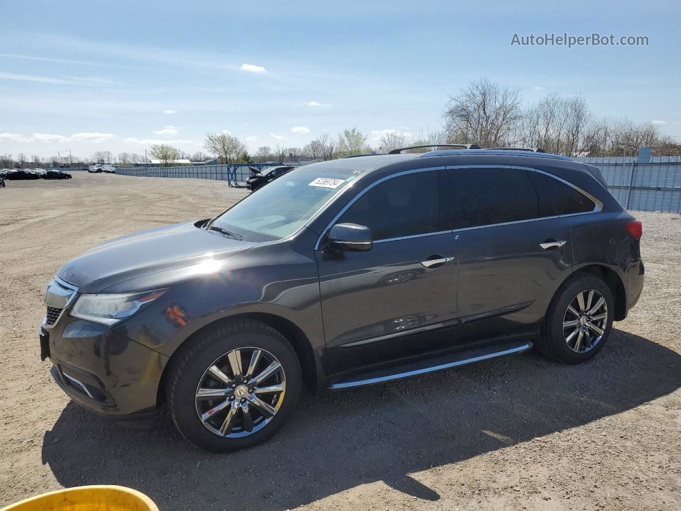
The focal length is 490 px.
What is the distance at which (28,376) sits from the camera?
4128 millimetres

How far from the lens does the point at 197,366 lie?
2.86 metres

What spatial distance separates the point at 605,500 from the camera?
2640mm

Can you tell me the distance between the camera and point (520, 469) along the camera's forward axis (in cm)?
292

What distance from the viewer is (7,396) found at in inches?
149

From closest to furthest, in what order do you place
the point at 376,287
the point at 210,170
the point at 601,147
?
the point at 376,287 < the point at 601,147 < the point at 210,170

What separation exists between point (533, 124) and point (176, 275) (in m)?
45.6

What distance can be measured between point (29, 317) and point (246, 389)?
3922 millimetres

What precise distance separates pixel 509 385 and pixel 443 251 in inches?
51.7

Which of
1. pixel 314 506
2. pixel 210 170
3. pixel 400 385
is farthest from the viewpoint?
pixel 210 170

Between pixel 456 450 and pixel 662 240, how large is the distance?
10.5 meters

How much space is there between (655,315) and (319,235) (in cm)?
452

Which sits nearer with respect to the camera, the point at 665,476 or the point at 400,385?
the point at 665,476

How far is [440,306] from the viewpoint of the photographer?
11.8ft

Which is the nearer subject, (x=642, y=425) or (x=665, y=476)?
(x=665, y=476)

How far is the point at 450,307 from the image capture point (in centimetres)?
365

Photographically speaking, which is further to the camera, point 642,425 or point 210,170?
point 210,170

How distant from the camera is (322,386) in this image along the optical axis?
10.9 ft

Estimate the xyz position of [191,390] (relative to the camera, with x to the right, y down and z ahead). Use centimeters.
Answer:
(-86, 78, 286)

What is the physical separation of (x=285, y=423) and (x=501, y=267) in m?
2.00

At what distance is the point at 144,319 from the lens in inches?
109

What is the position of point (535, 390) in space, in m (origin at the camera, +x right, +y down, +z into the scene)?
(1.55, 1.07, 3.90)

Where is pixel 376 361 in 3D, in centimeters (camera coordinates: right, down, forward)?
(25, 74, 345)
